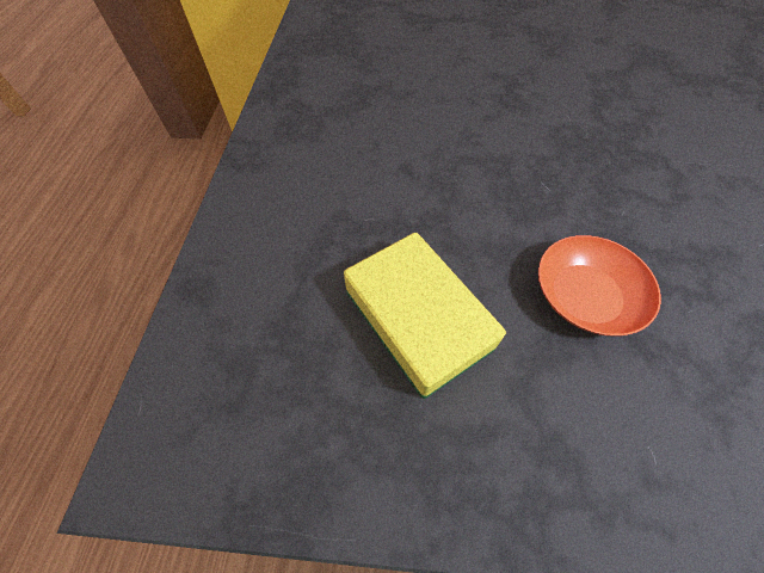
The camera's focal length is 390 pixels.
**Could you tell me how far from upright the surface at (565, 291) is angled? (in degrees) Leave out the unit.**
90

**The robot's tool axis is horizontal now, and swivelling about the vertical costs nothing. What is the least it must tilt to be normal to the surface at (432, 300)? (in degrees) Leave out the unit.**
90

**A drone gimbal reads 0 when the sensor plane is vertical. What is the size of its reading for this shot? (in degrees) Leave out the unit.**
59

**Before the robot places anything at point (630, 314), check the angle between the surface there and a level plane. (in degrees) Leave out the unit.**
36

